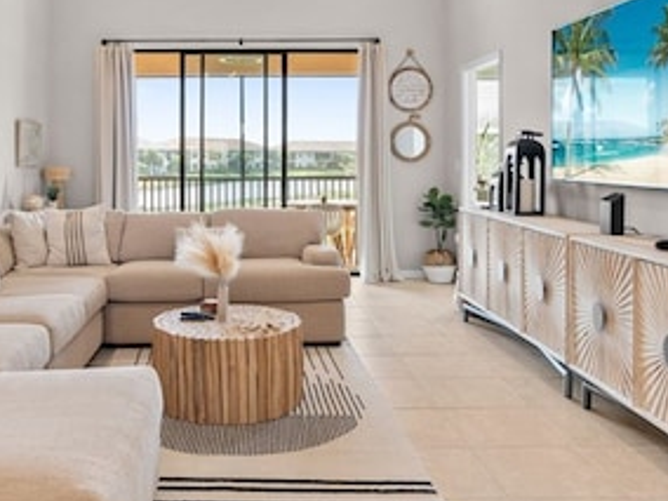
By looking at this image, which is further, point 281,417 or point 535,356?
point 535,356

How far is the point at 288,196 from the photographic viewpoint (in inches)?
280

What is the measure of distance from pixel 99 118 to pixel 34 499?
5.50m

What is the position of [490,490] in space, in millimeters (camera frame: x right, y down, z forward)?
(535, 839, 2790)

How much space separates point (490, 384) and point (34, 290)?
2.45 meters

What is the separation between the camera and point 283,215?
5284mm

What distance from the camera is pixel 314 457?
116 inches

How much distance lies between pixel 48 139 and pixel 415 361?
4121 millimetres

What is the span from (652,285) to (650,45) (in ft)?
3.65

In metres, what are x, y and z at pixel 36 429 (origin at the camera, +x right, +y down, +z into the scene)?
(-0.76, 0.45, 1.82)

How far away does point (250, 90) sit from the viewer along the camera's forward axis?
6.90 metres

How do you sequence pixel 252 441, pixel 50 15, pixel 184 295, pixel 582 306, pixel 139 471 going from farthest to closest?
pixel 50 15 → pixel 184 295 → pixel 582 306 → pixel 252 441 → pixel 139 471

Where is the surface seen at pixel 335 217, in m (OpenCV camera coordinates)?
(-0.02, -0.32, 6.70)

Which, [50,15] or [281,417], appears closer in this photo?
[281,417]

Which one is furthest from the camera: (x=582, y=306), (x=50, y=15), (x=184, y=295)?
(x=50, y=15)

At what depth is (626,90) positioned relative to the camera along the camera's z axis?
3579mm

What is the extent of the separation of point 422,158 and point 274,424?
14.2 ft

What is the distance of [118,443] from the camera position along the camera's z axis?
1849mm

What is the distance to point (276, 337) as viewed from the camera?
317 cm

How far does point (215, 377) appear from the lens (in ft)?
10.2

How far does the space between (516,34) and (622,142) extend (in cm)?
191

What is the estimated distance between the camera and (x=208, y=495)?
260cm
